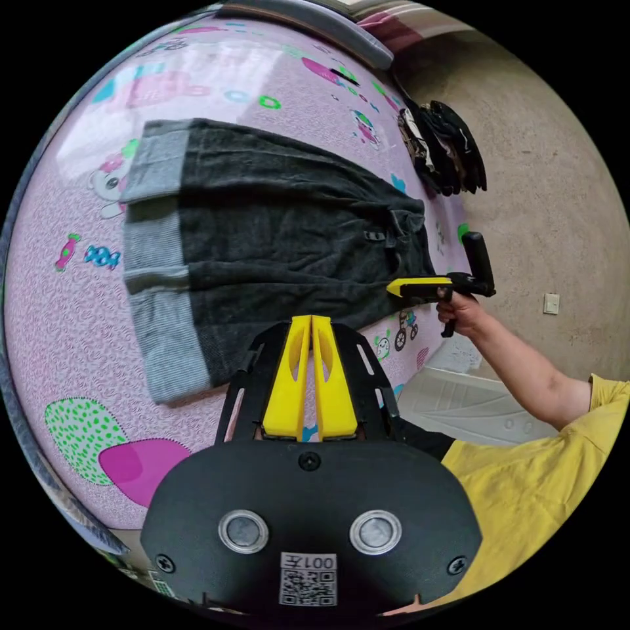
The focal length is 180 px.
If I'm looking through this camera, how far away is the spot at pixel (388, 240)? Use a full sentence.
From where the picture was taken, the spot at pixel (388, 240) is about 13 in away.

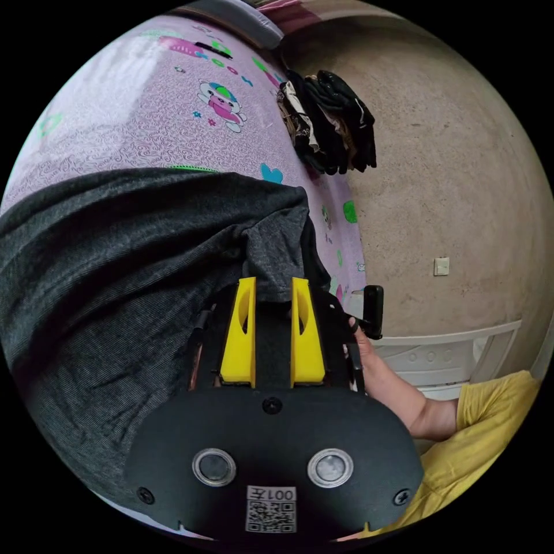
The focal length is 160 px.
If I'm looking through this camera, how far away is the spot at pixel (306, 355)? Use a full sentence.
From where the picture was taken, the spot at pixel (306, 355) is about 3 in away.

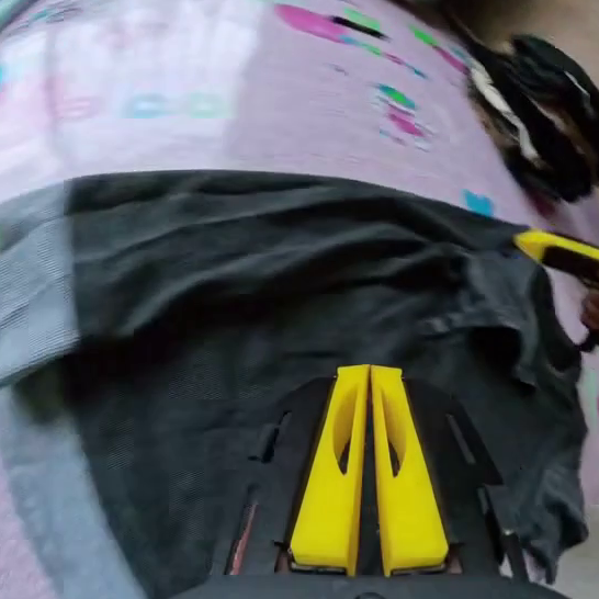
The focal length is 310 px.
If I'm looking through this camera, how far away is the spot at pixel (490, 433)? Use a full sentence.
From where the picture was taken, the spot at pixel (490, 433) is about 9 in away.

